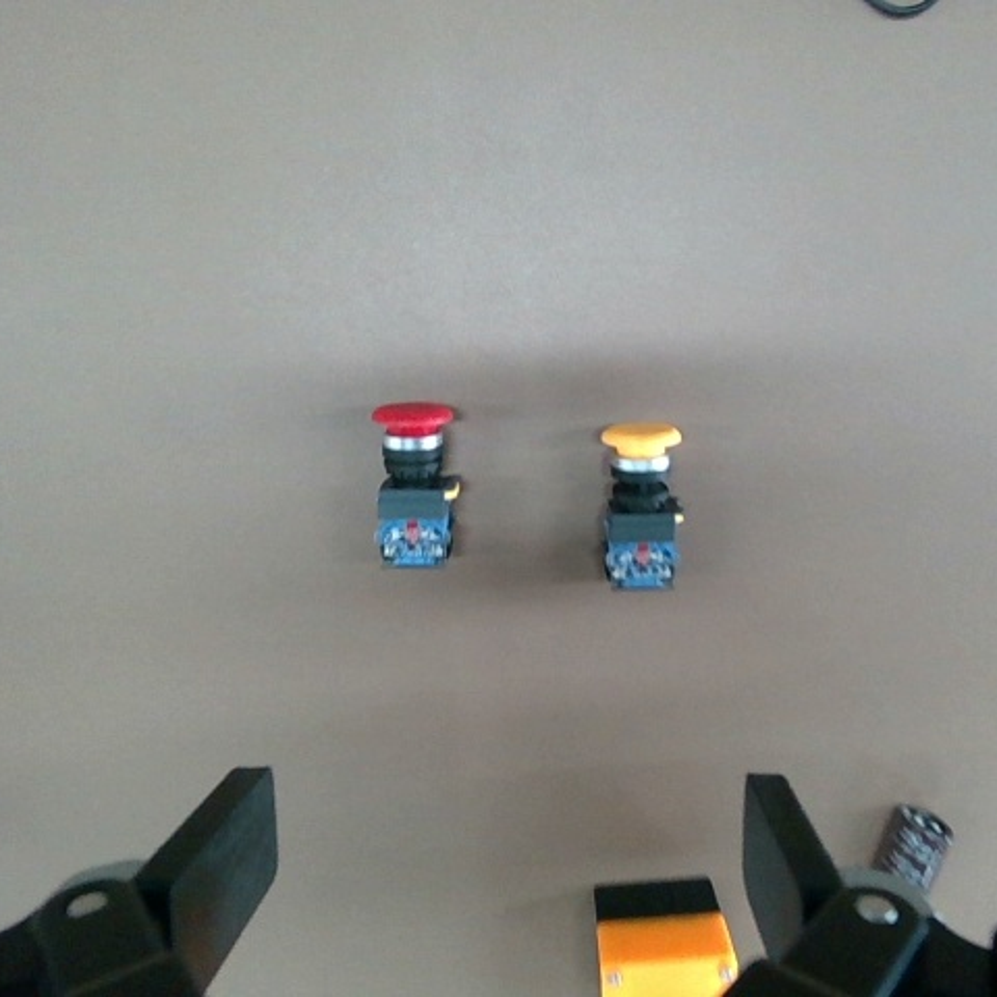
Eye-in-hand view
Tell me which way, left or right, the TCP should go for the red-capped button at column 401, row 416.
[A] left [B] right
A
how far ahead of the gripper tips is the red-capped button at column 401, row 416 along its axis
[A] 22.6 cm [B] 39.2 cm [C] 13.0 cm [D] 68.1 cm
A
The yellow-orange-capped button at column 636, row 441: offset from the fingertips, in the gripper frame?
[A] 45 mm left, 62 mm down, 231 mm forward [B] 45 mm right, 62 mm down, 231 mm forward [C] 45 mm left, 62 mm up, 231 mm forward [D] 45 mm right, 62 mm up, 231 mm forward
D
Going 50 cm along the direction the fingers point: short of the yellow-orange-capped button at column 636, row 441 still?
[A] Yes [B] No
B
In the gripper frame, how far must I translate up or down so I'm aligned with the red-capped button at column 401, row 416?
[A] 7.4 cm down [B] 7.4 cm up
B
